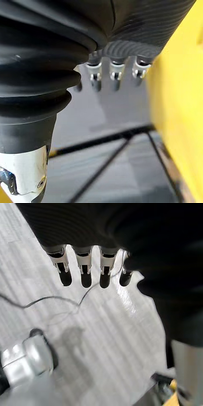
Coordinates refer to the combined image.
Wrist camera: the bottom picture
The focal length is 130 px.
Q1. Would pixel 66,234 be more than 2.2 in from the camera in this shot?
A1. Yes.

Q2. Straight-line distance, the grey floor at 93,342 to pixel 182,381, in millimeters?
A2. Approximately 536 mm.

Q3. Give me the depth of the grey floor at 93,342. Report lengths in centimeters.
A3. Approximately 57.7 cm.

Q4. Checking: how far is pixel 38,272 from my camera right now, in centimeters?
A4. Approximately 55.8 cm.

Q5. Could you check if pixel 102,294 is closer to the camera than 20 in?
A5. No.

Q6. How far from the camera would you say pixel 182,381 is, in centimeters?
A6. Approximately 6.4 cm.

